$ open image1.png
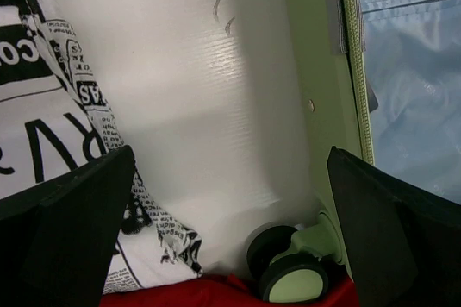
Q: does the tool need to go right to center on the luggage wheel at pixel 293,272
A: yes
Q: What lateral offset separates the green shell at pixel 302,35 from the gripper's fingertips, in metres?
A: right: 0.046 m
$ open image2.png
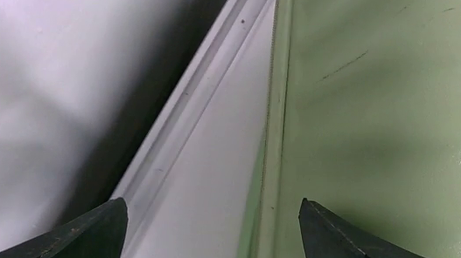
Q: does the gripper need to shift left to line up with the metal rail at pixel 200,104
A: yes
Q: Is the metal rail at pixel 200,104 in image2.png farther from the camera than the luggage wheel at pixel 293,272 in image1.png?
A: yes
